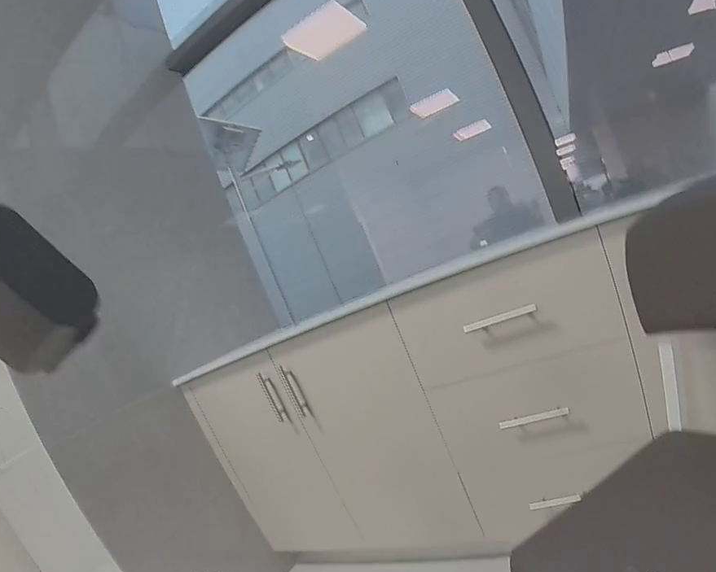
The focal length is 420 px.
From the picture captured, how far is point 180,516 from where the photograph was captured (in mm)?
1096

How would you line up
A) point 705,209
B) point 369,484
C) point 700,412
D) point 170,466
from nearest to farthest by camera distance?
point 705,209
point 700,412
point 369,484
point 170,466

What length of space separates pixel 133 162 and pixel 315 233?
27.88 inches

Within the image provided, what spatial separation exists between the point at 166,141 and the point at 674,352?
1752mm

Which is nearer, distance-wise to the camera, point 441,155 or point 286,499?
point 286,499

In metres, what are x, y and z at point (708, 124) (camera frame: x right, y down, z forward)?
(0.946, -0.502, 0.931)

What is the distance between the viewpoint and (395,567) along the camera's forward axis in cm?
110.9

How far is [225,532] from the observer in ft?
3.89

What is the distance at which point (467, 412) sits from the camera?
865 mm

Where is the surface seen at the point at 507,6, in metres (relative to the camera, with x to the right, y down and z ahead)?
(0.414, -0.860, 1.138)

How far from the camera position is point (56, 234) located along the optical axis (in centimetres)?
112.7

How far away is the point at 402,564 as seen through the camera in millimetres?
1111

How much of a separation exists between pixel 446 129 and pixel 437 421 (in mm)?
906

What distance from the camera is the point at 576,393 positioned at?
29.44 inches

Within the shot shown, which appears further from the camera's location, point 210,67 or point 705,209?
point 210,67

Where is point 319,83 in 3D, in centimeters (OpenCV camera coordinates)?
(-14.6, -72.4, 148.4)

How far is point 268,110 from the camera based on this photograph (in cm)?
160.8

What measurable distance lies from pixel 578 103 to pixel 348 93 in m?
0.75

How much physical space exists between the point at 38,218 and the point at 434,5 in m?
1.33

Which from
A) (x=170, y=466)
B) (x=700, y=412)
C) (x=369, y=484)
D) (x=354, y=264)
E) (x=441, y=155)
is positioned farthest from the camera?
(x=354, y=264)

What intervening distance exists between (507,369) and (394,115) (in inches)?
37.36

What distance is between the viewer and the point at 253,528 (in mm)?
1274

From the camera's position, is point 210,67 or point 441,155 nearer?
point 441,155
